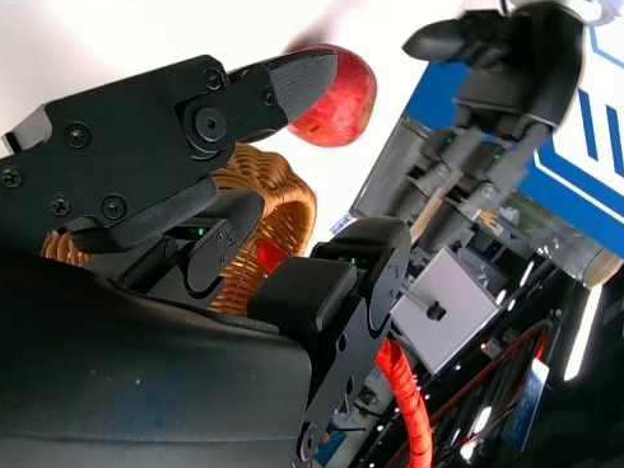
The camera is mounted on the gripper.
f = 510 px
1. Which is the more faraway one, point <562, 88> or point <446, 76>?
point <446, 76>
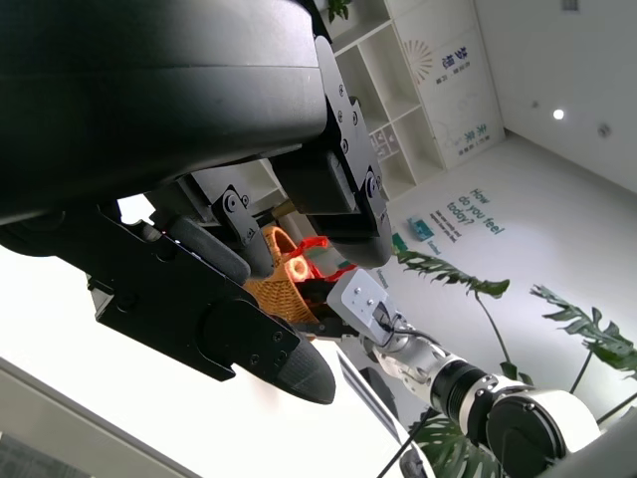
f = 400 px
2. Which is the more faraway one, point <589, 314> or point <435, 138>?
point <435, 138>
